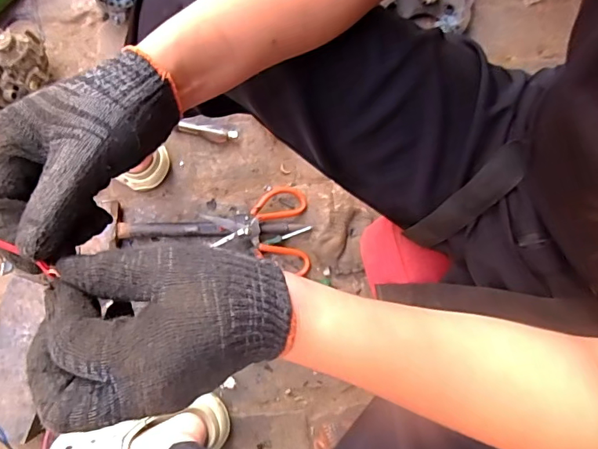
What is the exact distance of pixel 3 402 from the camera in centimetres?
64.4

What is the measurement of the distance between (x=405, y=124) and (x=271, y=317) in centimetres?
28.0

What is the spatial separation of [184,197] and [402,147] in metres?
0.44

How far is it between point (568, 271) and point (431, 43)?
0.739 feet

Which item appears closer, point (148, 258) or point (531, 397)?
point (148, 258)

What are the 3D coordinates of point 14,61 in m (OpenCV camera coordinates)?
(-0.463, -0.266, 0.685)

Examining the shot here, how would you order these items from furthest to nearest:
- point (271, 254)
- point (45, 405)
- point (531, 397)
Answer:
point (271, 254) → point (531, 397) → point (45, 405)

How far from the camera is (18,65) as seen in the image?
2.260 ft

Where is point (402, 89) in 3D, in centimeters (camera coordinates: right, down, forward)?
(9.2, -12.4, 43.2)

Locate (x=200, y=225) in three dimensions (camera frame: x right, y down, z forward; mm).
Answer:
(-169, 2, 767)

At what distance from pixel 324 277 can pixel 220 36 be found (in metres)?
0.57

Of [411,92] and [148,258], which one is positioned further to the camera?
[411,92]

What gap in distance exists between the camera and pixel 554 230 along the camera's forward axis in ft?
1.33

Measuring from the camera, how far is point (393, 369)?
272 mm

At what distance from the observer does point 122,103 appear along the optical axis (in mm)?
236

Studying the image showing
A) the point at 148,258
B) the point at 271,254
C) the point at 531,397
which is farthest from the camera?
the point at 271,254

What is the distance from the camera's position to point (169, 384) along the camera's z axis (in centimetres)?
20.3

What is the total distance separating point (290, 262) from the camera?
2.620 ft

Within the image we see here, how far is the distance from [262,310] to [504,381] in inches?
5.53

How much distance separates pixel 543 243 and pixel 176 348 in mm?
323

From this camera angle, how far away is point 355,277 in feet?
2.66

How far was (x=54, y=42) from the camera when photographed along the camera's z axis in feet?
2.57

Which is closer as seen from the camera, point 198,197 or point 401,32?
point 401,32
